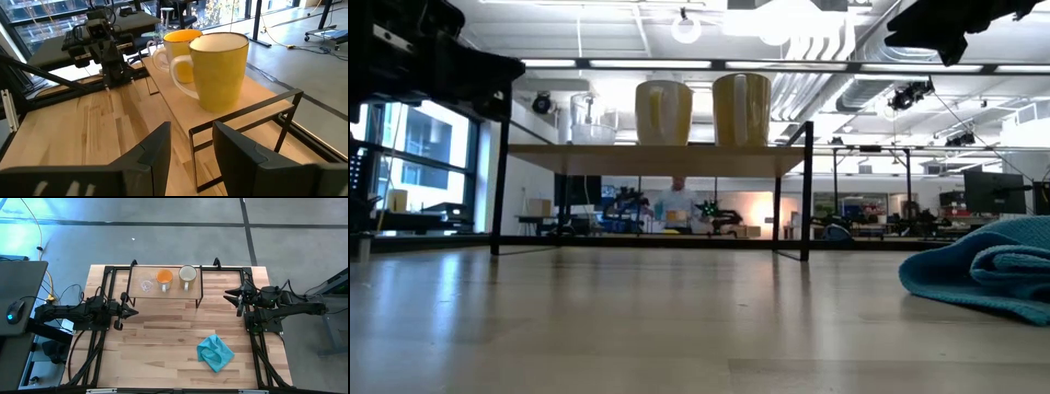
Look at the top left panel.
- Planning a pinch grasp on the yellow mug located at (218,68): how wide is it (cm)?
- 12 centimetres
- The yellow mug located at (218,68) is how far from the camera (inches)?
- 10 inches
